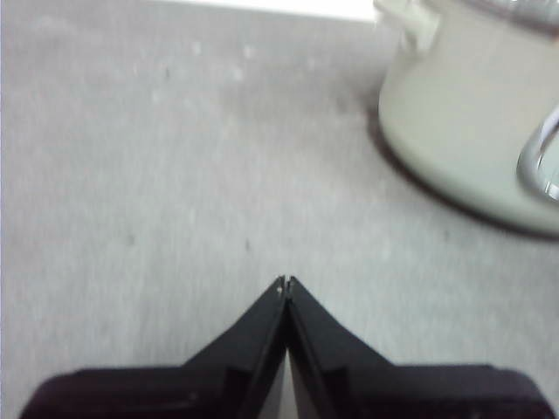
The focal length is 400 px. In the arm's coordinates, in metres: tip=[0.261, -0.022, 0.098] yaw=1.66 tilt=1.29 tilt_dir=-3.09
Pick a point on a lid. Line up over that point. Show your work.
Lid: pixel (538, 15)
Spot straight below the gripper: (263, 409)
Error right in the image ~ 0.134 m
Error up in the image ~ 0.153 m
Image right, in the arm's axes = (cos(yaw), sin(yaw)) = (cos(1.66), sin(1.66)) = (-0.089, 0.996)
Image up, in the arm's axes = (-sin(yaw), cos(yaw)) = (-0.996, -0.089)
Move = error right * image right + error up * image up = 0.134 * (-0.089, 0.996) + 0.153 * (-0.996, -0.089) = (-0.164, 0.120) m
Target = tip + move = (0.261, -0.022) + (-0.164, 0.120) = (0.097, 0.098) m
Length of the move = sqrt((-0.164)**2 + 0.120**2) = 0.203 m
Lined up before the move (within 0.02 m)? 0.203 >= 0.02, so no
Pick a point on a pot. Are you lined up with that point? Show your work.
Pot: pixel (468, 102)
Spot straight below the gripper: (263, 409)
Error right in the image ~ 0.121 m
Error up in the image ~ 0.165 m
Image right, in the arm's axes = (cos(yaw), sin(yaw)) = (cos(1.66), sin(1.66)) = (-0.089, 0.996)
Image up, in the arm's axes = (-sin(yaw), cos(yaw)) = (-0.996, -0.089)
Move = error right * image right + error up * image up = 0.121 * (-0.089, 0.996) + 0.165 * (-0.996, -0.089) = (-0.175, 0.106) m
Target = tip + move = (0.261, -0.022) + (-0.175, 0.106) = (0.086, 0.084) m
Length of the move = sqrt((-0.175)**2 + 0.106**2) = 0.205 m
Lined up (within 0.02 m)? 0.205 >= 0.02, so no
